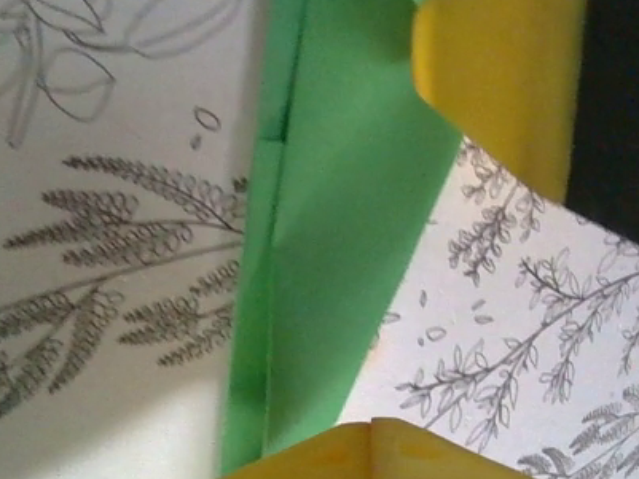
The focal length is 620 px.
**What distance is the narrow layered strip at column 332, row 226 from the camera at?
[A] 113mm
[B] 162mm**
[A] 113mm

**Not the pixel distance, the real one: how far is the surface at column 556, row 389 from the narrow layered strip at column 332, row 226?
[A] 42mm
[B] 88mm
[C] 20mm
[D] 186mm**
[B] 88mm

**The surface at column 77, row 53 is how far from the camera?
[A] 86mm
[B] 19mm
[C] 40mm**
[A] 86mm

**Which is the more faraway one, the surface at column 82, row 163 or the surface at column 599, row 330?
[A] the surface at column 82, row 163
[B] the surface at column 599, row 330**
[B] the surface at column 599, row 330

